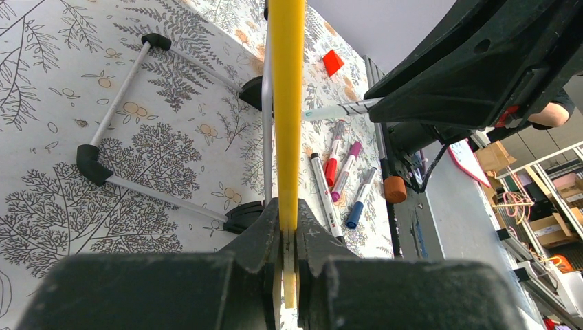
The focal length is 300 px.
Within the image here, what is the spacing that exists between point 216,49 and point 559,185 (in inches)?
173.00

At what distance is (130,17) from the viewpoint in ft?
0.850

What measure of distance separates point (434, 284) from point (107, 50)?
0.270 m

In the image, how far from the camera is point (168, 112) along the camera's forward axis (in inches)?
9.31

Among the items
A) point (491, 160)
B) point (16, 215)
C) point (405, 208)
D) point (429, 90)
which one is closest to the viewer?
point (16, 215)

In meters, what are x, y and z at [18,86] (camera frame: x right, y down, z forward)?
(-0.160, -0.048, 0.171)

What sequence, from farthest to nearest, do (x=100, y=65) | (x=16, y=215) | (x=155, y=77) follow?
(x=155, y=77) → (x=100, y=65) → (x=16, y=215)

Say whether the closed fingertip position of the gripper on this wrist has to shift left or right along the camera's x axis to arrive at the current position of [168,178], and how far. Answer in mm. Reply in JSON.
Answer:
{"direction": "left", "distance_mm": 86}

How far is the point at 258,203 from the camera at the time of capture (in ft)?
0.792

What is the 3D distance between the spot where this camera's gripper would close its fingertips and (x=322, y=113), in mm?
91

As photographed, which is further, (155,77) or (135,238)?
(155,77)

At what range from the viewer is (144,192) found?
0.624ft

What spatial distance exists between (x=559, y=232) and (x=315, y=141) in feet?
12.727

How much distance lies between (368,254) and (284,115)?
300 millimetres

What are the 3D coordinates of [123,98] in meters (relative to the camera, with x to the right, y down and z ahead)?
(-0.124, -0.051, 0.215)

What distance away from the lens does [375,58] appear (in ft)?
2.556

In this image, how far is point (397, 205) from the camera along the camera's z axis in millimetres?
442

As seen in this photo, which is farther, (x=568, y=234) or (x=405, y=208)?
(x=568, y=234)

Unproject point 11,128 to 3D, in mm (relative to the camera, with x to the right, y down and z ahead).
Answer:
(-152, -21, 158)

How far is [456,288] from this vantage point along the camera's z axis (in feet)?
0.105

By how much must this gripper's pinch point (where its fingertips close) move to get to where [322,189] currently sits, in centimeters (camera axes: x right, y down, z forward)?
(3.5, 0.4, 17.3)

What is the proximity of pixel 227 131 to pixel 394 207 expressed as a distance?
28.0 centimetres

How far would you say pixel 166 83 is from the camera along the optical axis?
9.85 inches

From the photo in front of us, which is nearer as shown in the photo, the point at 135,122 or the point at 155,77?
the point at 135,122

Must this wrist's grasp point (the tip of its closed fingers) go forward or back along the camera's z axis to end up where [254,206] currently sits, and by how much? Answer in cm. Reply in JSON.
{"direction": "forward", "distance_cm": 8.8}

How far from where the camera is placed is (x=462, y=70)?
17.7 cm

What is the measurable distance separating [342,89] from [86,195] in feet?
1.456
